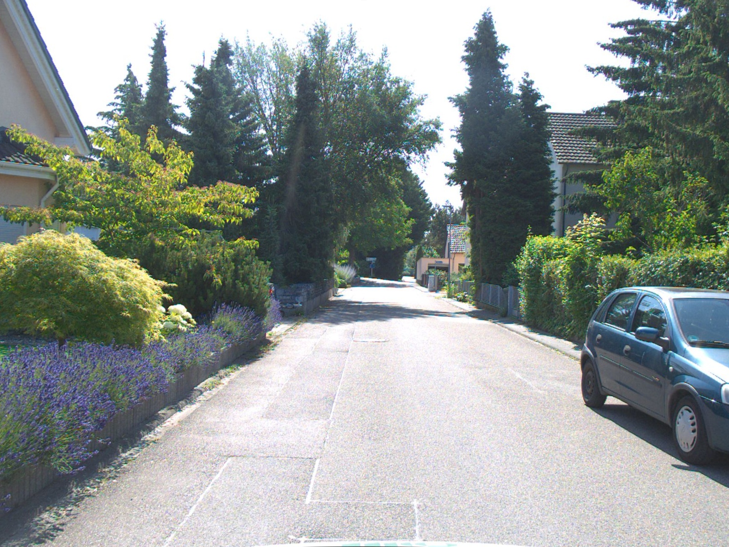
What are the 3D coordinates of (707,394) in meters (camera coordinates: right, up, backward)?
(2.82, -0.94, -6.06)

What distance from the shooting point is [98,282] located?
23.7 feet

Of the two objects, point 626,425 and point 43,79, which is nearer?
point 626,425

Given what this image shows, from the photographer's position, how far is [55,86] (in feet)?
51.6

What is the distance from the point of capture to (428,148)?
35.2 meters

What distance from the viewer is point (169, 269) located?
12237 mm

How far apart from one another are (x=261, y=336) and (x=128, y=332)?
662 cm

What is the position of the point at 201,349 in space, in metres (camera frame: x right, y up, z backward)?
(-1.89, -0.84, -8.52)

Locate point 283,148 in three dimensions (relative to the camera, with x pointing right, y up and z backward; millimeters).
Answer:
(-3543, 5173, -32022)

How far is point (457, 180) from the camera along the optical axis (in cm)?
3438

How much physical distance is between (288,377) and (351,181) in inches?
873

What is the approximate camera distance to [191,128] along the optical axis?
79.4 ft

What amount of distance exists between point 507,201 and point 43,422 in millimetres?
28001

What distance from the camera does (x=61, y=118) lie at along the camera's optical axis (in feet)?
54.7

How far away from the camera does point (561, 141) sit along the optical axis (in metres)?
37.4

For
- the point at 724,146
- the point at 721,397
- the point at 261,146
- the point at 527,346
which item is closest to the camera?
the point at 721,397

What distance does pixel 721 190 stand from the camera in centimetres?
2104

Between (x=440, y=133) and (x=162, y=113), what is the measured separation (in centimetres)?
1447

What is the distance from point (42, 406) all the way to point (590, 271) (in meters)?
14.0

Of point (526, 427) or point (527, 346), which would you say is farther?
point (527, 346)

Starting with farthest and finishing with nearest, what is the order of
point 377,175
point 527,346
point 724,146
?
point 377,175
point 724,146
point 527,346

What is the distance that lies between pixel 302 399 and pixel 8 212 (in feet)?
21.4

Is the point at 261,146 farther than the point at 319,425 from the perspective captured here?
Yes
